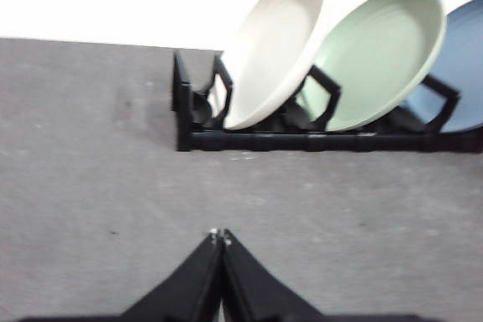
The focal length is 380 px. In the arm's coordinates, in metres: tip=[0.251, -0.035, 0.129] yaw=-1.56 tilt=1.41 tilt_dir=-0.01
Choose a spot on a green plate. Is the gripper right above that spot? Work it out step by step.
Green plate: pixel (379, 53)
Where the gripper would land: below the image
Offset right in the image ≈ 0.199 m
Offset up in the image ≈ 0.384 m
Image right, in the arm's axes = (cos(yaw), sin(yaw)) = (cos(-1.56), sin(-1.56)) = (0.011, -1.000)
Image up, in the arm's axes = (-sin(yaw), cos(yaw)) = (1.000, 0.011)
Move = offset right × image right + offset up × image up = 0.199 × (0.011, -1.000) + 0.384 × (1.000, 0.011) = (0.386, -0.195) m
Target = tip + move = (0.251, -0.035) + (0.386, -0.195) = (0.637, -0.230) m
Length of the move = √(0.386² + (-0.195)²) = 0.432 m
Lined up (within 0.02 m)? 0.432 ≥ 0.02, so no
